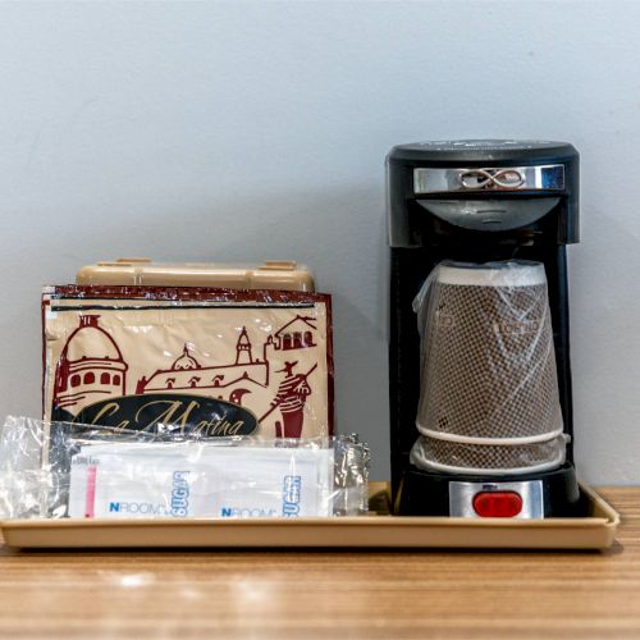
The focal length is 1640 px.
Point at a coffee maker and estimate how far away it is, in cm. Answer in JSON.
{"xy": [479, 240], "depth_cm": 93.7}
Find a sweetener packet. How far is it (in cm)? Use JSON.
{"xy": [200, 481], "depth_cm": 95.3}
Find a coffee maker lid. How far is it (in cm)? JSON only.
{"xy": [484, 152], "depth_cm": 92.5}
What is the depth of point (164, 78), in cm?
106.5
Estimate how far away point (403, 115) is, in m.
1.065
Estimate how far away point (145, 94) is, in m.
1.068
